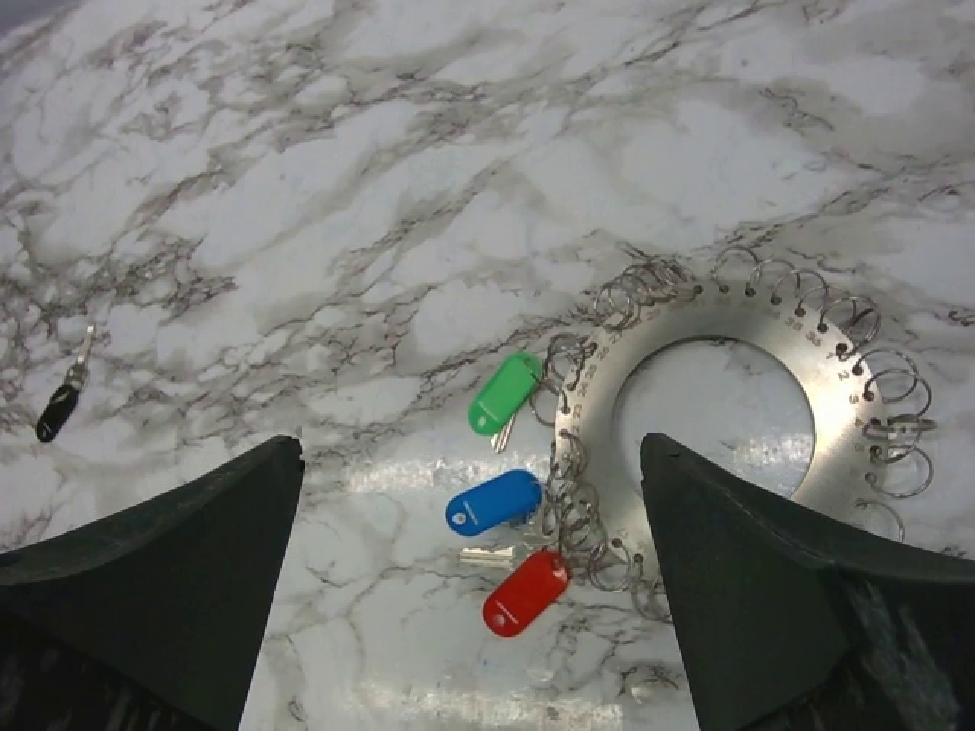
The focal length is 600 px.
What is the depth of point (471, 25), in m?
0.38
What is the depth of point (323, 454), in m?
0.35
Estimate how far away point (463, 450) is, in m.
0.32
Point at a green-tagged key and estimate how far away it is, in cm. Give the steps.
Location: (515, 379)
Opposite edges: (474, 430), (534, 357)
Size in pixels = √((534 − 474)² + (430 − 357)²) = 94 px
Actual size ≈ 4.9 cm
Depth = focal length × actual size ÷ size in pixels = 600 × 4.9 ÷ 94 = 31.3 cm
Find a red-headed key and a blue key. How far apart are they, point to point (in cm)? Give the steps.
Red-headed key: at (540, 579), depth ≈ 28.2 cm
Blue key: at (506, 498), depth ≈ 28.5 cm
Offset in the image plane ≈ 4.1 cm
Depth offset = 28.5 − 28.2 = 0.3 cm
Distance = √(offset in the image plane² + depth offset²) = √(4.1² + 0.3²) = 4.1 cm
